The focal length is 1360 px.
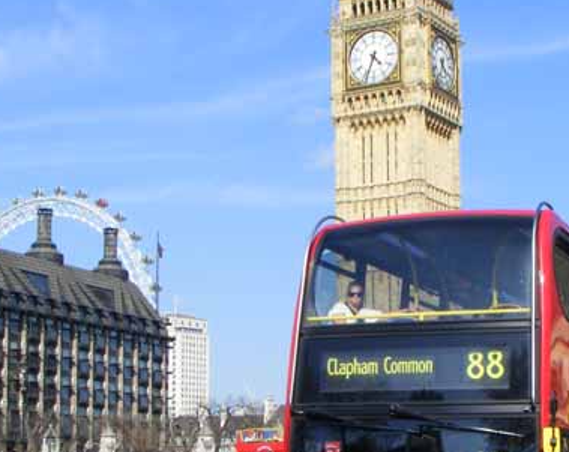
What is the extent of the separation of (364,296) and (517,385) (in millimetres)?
1783

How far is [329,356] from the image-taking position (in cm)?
1323

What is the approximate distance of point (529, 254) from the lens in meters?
13.1

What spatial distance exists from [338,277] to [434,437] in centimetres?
194

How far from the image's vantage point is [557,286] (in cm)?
1330

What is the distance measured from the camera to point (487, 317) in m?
12.8

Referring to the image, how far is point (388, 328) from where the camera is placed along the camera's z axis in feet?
42.7

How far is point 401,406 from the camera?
503 inches

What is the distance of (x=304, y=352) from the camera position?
43.8 ft

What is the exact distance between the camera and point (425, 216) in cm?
1397

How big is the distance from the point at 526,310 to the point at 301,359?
2.25 metres

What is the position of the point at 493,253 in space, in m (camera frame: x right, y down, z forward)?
(2.02, 0.26, 13.20)

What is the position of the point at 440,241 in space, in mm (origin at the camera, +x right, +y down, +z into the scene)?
(1549, 150, 13512)

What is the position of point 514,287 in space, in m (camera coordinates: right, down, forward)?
(2.18, 0.59, 12.93)

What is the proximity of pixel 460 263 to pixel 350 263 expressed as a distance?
1238 millimetres

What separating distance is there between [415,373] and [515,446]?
118 centimetres

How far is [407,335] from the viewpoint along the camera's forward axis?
13.0 metres

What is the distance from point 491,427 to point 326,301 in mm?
2094
